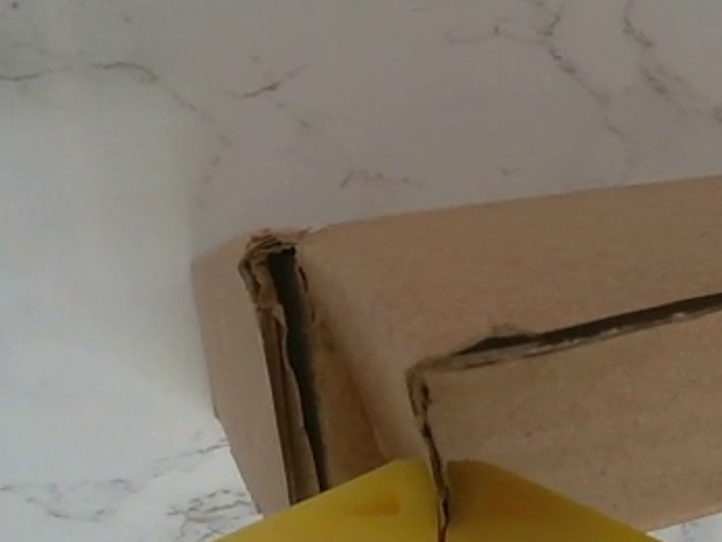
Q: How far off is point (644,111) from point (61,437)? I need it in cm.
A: 23.2 centimetres.
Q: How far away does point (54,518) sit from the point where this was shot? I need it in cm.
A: 24.7 centimetres.
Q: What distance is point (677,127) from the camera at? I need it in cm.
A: 30.7 centimetres.
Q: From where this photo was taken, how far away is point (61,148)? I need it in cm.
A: 25.1 centimetres.
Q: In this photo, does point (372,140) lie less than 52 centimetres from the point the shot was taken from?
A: Yes.
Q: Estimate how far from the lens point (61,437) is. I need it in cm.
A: 24.8 centimetres.
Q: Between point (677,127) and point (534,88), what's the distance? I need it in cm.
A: 6.3 centimetres.
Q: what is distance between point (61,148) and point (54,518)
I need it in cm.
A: 10.9 centimetres.
